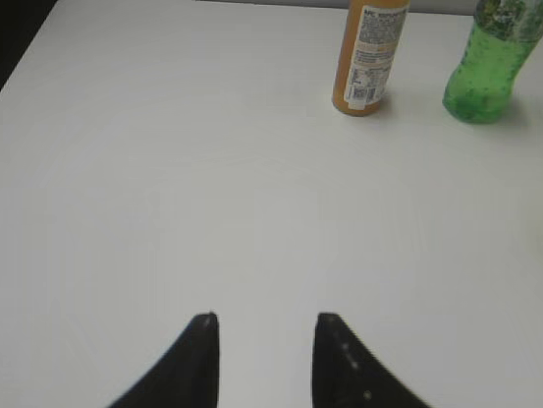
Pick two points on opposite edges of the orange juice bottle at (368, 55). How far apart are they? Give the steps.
Actual span ≈ 5.0 cm
Endpoints: (340, 50), (393, 60)
Apparent span = √((393 - 340)² + (60 - 50)²) = 54 px
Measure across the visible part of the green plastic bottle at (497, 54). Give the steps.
Actual span ≈ 5.3 cm
Endpoints: (468, 39), (521, 66)
Apparent span = √((521 - 468)² + (66 - 39)²) = 59 px
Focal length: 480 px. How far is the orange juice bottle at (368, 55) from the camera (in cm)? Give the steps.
Distance from the camera = focal length × actual span / apparent span = 480 × 5.0 / 54 = 44.4 cm
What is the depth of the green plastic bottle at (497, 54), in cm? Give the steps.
Distance from the camera = focal length × actual span / apparent span = 480 × 5.3 / 59 = 43.1 cm
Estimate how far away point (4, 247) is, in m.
0.381
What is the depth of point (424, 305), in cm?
35.9
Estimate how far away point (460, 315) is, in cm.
35.6
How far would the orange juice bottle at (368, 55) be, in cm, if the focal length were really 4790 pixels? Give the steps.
Distance from the camera = focal length × actual span / apparent span = 4790 × 5.0 / 54 = 443.5 cm
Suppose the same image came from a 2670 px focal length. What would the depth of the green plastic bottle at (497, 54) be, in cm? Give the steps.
Distance from the camera = focal length × actual span / apparent span = 2670 × 5.3 / 59 = 239.8 cm
